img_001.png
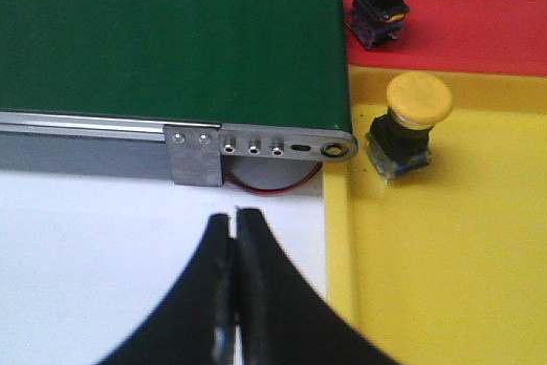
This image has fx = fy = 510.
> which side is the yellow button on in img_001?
right
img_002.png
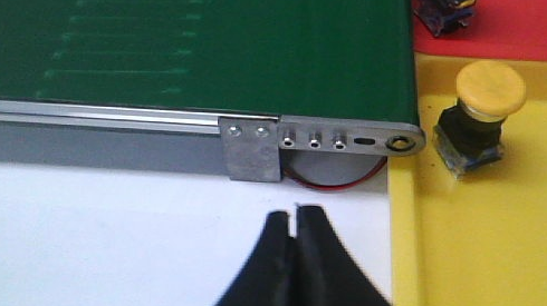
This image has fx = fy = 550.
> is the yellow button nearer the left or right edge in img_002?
right
